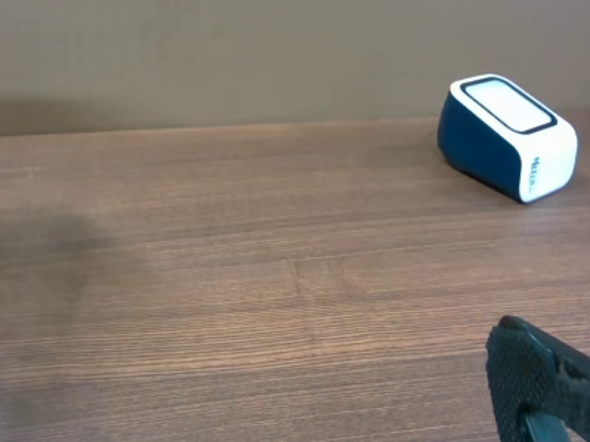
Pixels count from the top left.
depth of the white barcode scanner seen at column 506, row 138 ... 45.0cm.
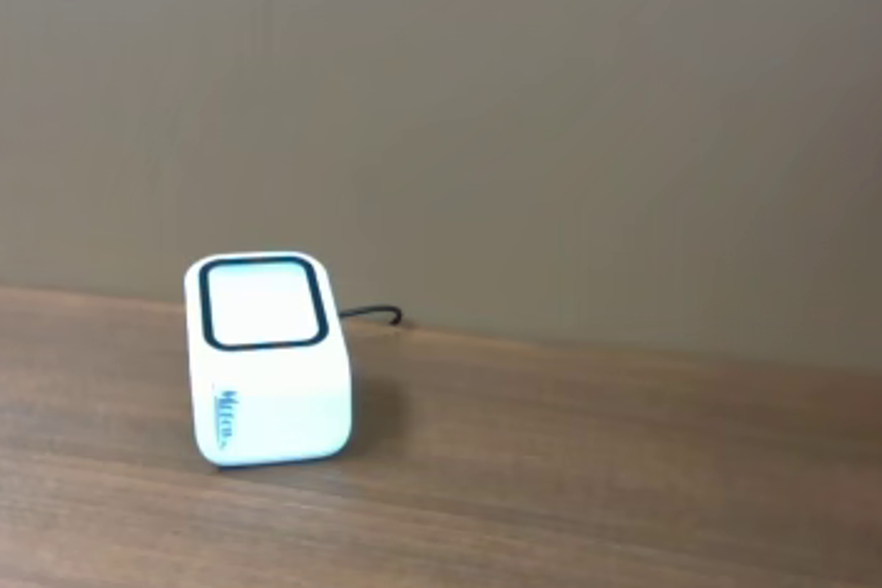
depth of the white barcode scanner seen at column 267, row 350 ... 46.5cm.
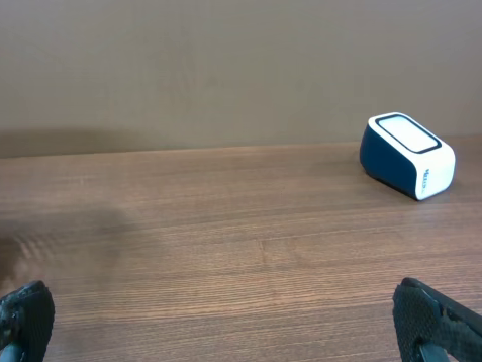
depth of the white barcode scanner seen at column 406, row 156 ... 45.0cm.
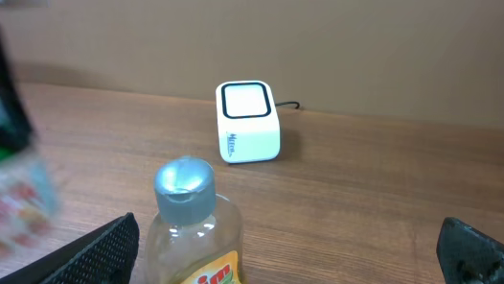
depth of the bottle seen at column 194, row 238 ... 16.9cm.
